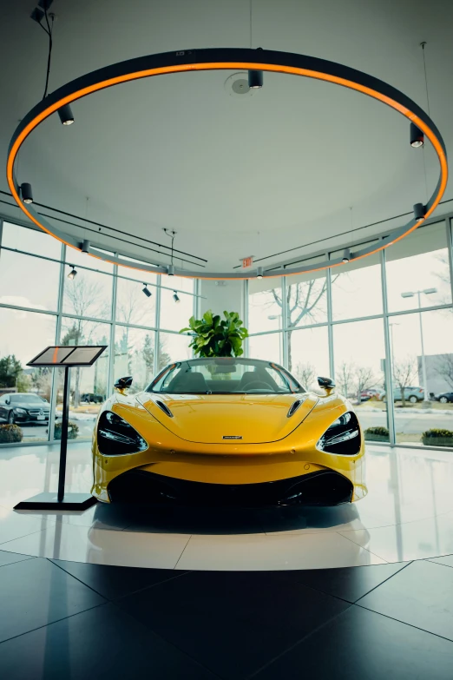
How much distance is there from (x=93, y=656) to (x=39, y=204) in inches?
282

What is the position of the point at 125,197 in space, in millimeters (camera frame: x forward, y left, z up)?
(6422, 1656, 2331)

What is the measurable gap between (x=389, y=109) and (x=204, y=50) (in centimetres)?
282

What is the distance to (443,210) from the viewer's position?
7160 millimetres

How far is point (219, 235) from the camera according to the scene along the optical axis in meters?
8.08

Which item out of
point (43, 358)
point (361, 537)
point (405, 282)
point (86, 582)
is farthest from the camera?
point (405, 282)

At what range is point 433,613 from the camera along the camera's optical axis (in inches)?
51.1

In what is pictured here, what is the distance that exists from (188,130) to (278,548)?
463 cm

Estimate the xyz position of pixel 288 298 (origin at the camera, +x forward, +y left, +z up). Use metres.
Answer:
(10.04, -1.59, 1.07)

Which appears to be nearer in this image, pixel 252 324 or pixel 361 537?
pixel 361 537

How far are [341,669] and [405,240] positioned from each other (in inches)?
324

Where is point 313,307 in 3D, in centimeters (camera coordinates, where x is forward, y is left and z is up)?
(947, -211, 78)

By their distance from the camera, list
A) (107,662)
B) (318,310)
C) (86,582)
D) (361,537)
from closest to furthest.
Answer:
(107,662), (86,582), (361,537), (318,310)

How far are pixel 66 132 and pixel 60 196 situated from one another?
187 centimetres

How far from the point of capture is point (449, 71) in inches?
155

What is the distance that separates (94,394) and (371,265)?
658 centimetres

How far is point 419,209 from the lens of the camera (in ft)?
15.4

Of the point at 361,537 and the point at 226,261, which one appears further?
the point at 226,261

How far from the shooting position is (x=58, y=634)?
1.17 meters

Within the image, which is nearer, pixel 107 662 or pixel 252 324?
pixel 107 662

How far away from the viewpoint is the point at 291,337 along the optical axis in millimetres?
9836

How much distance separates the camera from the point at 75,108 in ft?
14.3

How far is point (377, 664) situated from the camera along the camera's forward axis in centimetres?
104
